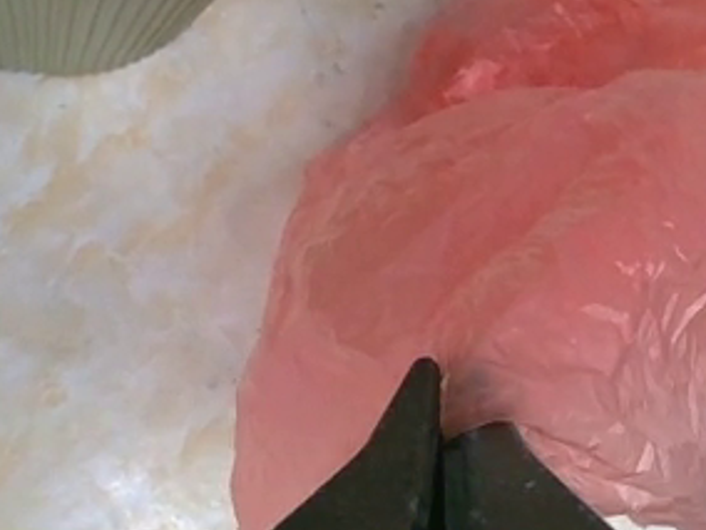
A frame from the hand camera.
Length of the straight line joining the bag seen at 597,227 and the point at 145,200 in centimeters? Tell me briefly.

~22.3 cm

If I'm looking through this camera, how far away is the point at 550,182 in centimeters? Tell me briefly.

Estimated at 18.0 cm.

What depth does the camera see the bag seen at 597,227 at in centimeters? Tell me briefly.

16.2 cm from the camera.

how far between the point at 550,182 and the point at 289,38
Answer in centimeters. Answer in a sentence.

That's roughly 21.2 cm.

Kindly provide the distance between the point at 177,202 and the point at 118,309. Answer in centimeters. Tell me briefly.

About 4.0 cm apart.

